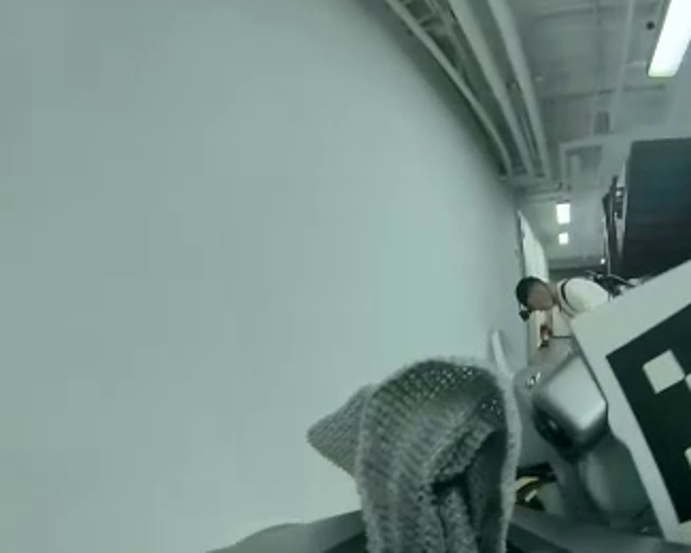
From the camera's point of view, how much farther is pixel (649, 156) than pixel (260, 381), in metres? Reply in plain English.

In this image, pixel (649, 156) is behind pixel (260, 381) by roughly 1.51 m.

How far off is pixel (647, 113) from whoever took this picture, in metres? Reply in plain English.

In this image, the depth of pixel (647, 113) is roughly 1.76 m.

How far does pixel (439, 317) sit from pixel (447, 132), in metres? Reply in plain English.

The vector from pixel (447, 132) to pixel (439, 317) has a length of 1.08 m.

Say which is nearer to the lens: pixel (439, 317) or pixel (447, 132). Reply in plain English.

Weighing pixel (439, 317) against pixel (447, 132) for camera distance, the nearer is pixel (439, 317).

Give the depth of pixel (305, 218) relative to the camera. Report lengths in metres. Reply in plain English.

The distance from the camera to pixel (305, 218) is 0.82 m.

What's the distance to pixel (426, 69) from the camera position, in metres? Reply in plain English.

Pixel (426, 69) lies at roughly 1.57 m from the camera.

